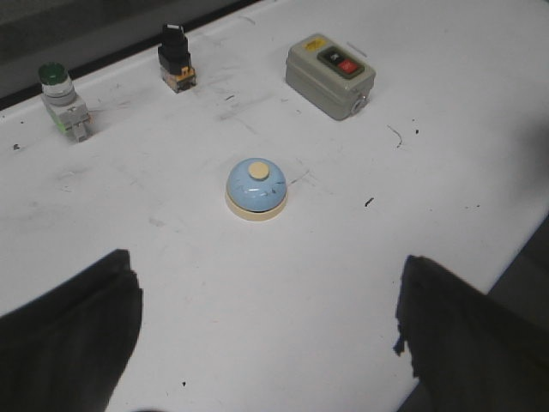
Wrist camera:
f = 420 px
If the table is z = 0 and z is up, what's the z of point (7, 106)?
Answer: Its height is 0.0 cm.
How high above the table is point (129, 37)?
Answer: Its height is 2.3 cm.
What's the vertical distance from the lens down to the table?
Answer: It's 35.3 cm up.
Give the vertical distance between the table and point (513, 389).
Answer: Its height is 28.3 cm.
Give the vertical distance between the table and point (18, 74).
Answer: Its height is 3.3 cm.
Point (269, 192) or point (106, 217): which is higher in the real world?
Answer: Point (269, 192) is higher.
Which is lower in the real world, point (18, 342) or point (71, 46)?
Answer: Point (71, 46) is lower.
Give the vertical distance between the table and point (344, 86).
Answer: It's 5.0 cm up.
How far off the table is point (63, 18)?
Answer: It's 8.3 cm up.
